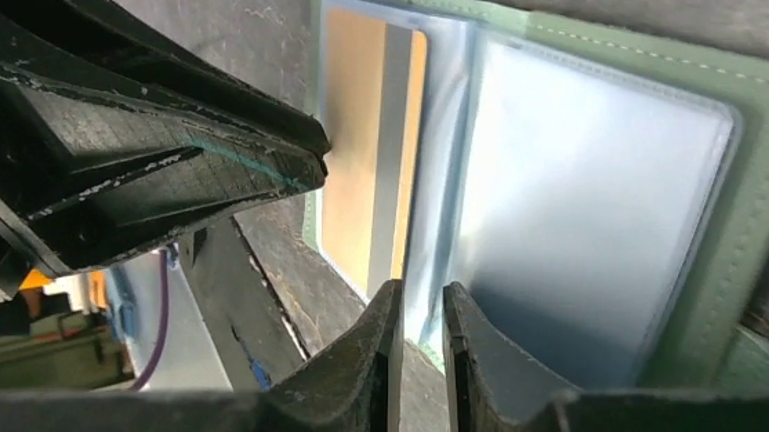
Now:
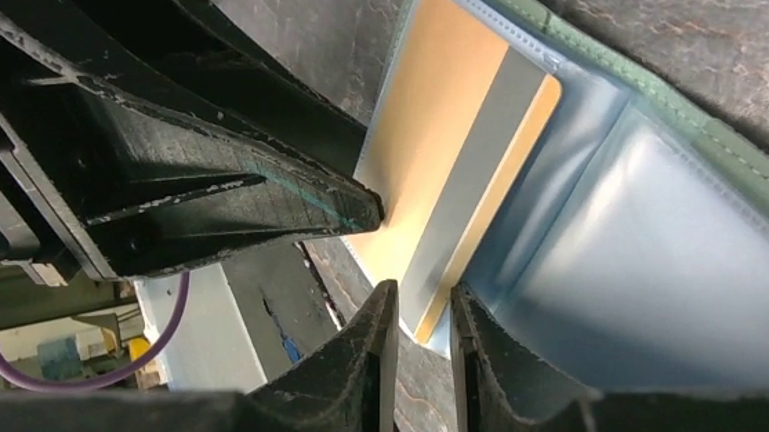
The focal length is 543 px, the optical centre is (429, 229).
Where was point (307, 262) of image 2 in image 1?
[264, 282]
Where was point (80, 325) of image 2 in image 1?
hidden
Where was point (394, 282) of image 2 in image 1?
moved
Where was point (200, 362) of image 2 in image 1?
hidden
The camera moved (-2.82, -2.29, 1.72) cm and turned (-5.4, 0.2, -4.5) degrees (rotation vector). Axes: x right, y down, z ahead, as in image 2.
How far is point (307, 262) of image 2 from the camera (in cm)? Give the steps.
Same point in image 1: (264, 282)
Lens distortion: small
With the camera's turn undone = (264, 282) rotated by (5.4, -0.2, 4.5) degrees = (261, 218)
Disparity in x = 261 − 307 = -46 px
Pixels from centre = 261 − 429 = -168 px
Depth = (focal length × move right − pixels from centre × move ahead) ÷ disparity = (543 × (-2.82) − (-168) × 1.72) ÷ (-46) = (-1531.26 − (-288.96)) ÷ (-46) = -1242.3 ÷ (-46) = 27.0 cm
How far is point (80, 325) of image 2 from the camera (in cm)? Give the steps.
Same point in image 1: hidden, so can't triangulate
Estimated depth ≈ 530.1 cm
